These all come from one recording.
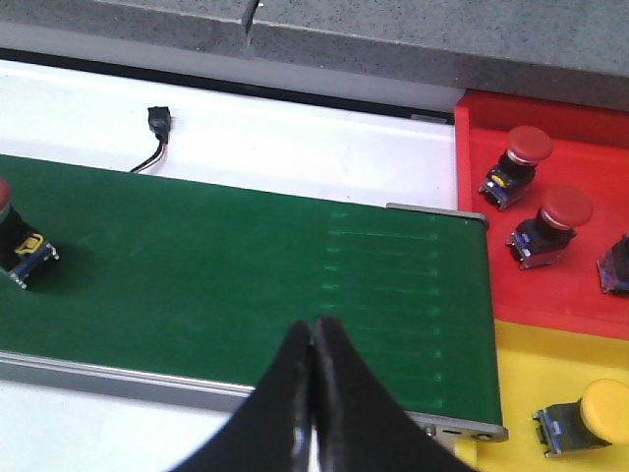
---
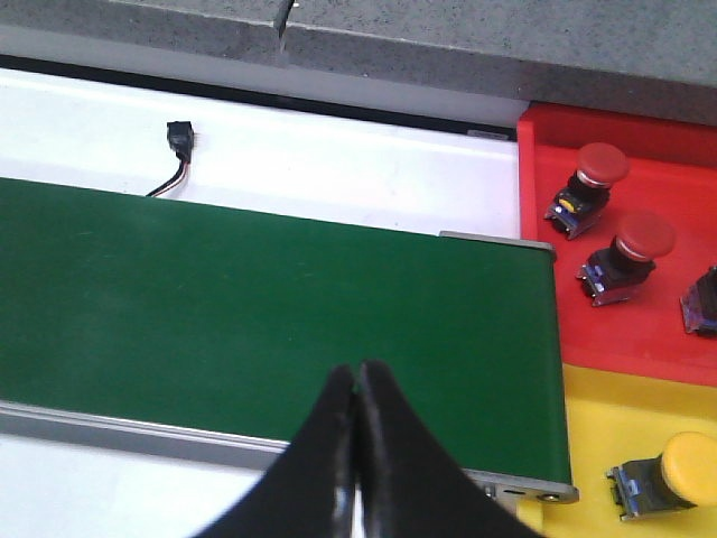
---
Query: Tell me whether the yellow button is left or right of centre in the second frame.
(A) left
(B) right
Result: B
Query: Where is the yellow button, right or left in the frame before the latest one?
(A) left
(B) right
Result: B
